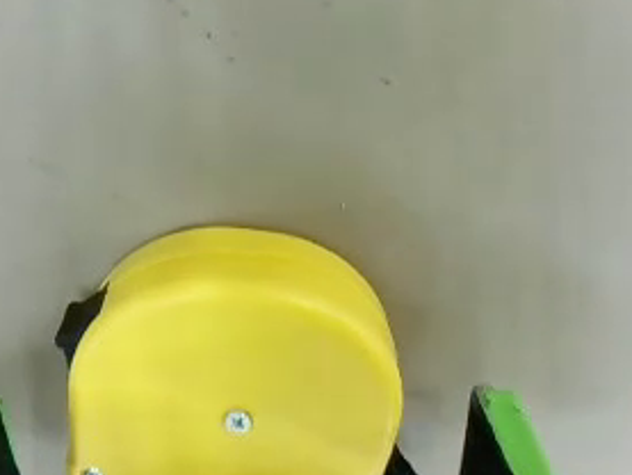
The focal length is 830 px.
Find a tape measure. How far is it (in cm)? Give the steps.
Position in the image: (238, 382)
Opposite edges: (67, 408), (402, 384)
Apparent size = sqrt((402 - 67)**2 + (408 - 384)**2) = 336 px
Actual size ~ 5.6 cm
Distance from the camera = focal length * actual size / apparent size = 830 * 5.6 / 336 = 13.8 cm
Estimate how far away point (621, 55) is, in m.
0.130
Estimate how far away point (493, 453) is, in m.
0.117
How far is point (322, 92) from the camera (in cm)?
13.3
